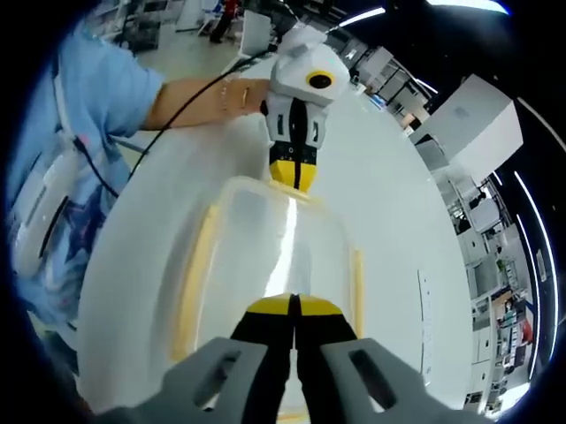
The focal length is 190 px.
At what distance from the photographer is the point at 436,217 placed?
60.5 cm

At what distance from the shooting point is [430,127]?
2.270m

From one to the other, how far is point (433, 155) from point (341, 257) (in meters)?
1.669

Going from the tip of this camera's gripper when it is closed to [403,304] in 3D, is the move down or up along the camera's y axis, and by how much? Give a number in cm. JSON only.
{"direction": "down", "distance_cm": 11.6}

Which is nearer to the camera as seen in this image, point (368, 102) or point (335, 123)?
point (335, 123)

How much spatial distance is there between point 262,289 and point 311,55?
24.8 centimetres

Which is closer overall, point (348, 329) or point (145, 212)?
point (348, 329)

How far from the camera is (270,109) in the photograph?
17.7 cm

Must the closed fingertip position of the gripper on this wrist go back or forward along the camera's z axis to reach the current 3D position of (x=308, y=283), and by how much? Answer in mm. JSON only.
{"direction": "forward", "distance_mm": 93}

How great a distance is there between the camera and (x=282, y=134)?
0.183 m

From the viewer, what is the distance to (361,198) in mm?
371

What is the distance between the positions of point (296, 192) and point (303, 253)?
0.090 m

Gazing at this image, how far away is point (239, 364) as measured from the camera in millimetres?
44

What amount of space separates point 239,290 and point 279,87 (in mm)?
220

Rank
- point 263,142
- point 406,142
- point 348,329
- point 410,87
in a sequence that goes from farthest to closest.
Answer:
point 410,87 → point 406,142 → point 263,142 → point 348,329

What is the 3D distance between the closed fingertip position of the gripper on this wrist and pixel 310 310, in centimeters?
4.3

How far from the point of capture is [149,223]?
0.164 metres

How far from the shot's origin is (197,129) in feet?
0.863

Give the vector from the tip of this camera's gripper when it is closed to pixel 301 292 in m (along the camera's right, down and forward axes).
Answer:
(-0.002, 0.039, 0.082)

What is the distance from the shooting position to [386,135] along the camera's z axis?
2.589ft

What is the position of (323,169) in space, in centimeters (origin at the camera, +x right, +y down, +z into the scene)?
(5.9, -9.0, 35.9)

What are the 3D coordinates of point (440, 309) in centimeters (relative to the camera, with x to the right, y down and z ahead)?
(40.0, 25.9, 33.6)

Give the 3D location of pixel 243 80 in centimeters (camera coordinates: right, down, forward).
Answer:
(-7.7, -20.7, 22.6)

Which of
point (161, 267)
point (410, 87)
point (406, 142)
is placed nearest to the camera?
point (161, 267)

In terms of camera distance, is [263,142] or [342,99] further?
[342,99]

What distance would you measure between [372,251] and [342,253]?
75mm

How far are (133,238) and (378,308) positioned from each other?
351mm
